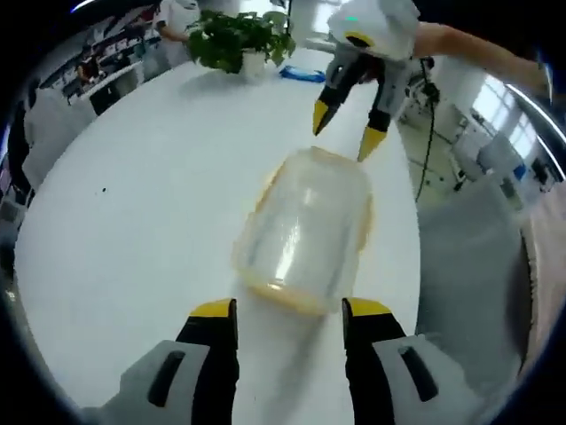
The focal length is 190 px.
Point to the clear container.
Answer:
[305,234]

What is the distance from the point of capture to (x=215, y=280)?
0.202 m

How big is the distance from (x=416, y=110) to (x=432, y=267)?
420.3cm

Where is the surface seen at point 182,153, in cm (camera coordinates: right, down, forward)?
(-19.5, -11.4, 31.3)

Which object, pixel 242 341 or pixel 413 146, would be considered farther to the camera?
pixel 413 146

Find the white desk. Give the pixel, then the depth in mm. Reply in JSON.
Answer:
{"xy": [132, 204], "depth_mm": 242}

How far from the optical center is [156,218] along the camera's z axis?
0.234 m

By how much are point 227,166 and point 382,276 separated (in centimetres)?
29.4

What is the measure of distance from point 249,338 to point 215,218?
160 mm

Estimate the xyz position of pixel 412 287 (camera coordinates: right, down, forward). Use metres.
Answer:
(0.192, 0.113, 0.214)

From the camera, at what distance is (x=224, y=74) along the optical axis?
593 mm

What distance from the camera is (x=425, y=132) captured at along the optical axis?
2.390m

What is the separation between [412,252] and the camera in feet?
0.808

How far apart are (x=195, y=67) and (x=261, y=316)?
43.73 inches

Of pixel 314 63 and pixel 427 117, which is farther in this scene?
pixel 427 117

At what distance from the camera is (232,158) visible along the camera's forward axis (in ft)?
1.023

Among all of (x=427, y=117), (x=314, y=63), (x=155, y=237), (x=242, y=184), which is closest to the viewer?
(x=155, y=237)

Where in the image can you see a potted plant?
(239,39)

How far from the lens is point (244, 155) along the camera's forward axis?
12.51 inches

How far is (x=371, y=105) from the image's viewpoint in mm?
540
